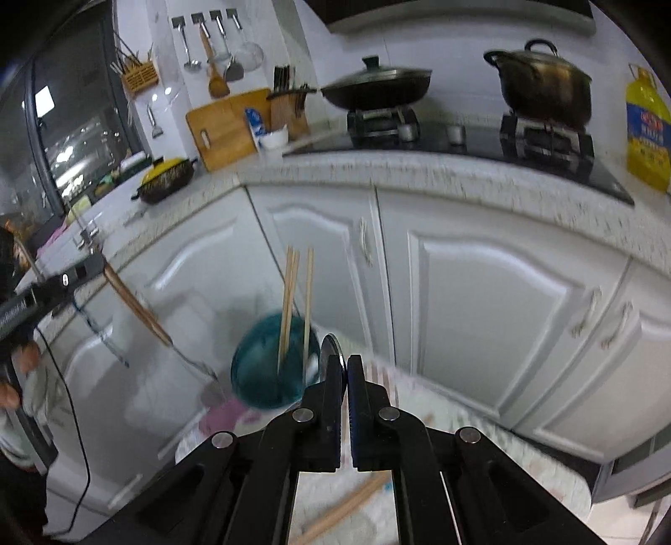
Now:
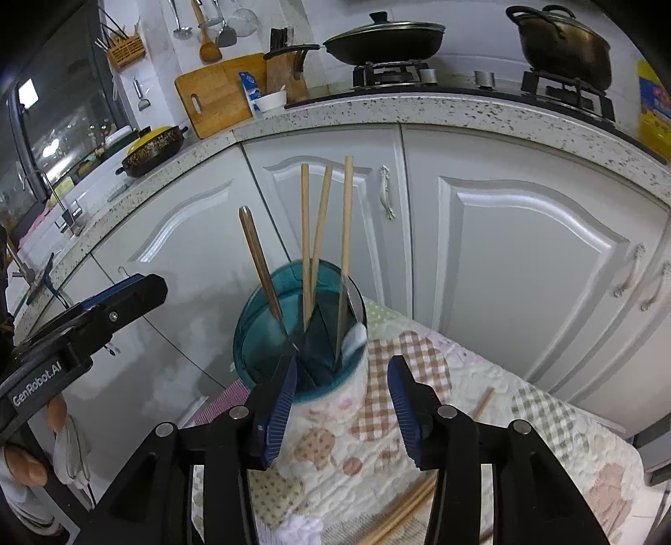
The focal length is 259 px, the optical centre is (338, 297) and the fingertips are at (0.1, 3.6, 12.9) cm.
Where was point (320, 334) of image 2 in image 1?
[295, 364]
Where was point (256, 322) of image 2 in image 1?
[249, 352]
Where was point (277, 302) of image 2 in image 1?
[267, 338]
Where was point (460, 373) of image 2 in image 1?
[407, 400]
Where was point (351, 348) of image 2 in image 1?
[310, 374]
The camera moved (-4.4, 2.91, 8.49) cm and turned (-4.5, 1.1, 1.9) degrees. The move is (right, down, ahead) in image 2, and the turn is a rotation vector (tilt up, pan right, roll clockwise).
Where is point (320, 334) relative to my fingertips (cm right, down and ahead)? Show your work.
In image 1: (295, 364)
Lens distortion: too large to triangulate
Depth by eye ≈ 24.5 cm
Right of the camera = (x − centre x) × depth ÷ focal length = (320 − 338) × 24.5 ÷ 259 = -1.7 cm
Down from the camera = (y − centre y) × depth ÷ focal length = (334 − 297) × 24.5 ÷ 259 = 3.5 cm
Offset = (right, down, depth) − fingertips = (-1.7, 3.5, 24.5) − (0.1, 3.6, 12.9) = (-1.8, -0.1, 11.6) cm
Would closing now pinch that exact spot? no
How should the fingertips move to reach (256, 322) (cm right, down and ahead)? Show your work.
In image 1: (249, 352)
Lens distortion: too large to triangulate
Depth by eye ≈ 23.9 cm
Right of the camera ≈ -7.9 cm
Down from the camera ≈ 2.4 cm
Offset = (right, down, depth) − fingertips = (-7.9, 2.4, 23.9) − (0.1, 3.6, 12.9) = (-8.0, -1.2, 11.0) cm
Would closing now pinch that exact spot? no
